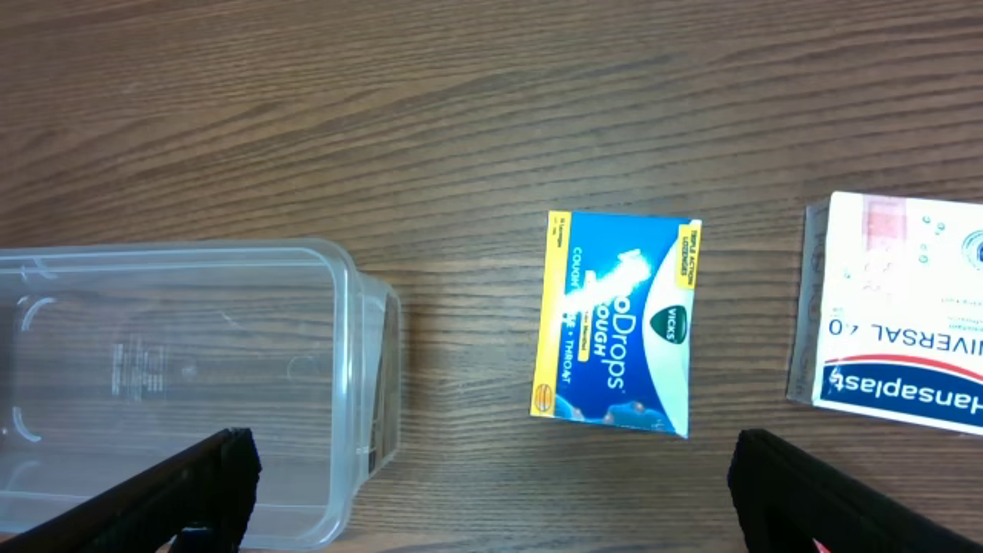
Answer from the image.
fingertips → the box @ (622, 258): 19 cm
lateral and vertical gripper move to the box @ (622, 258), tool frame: right: 7 cm, down: 3 cm
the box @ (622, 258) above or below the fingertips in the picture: above
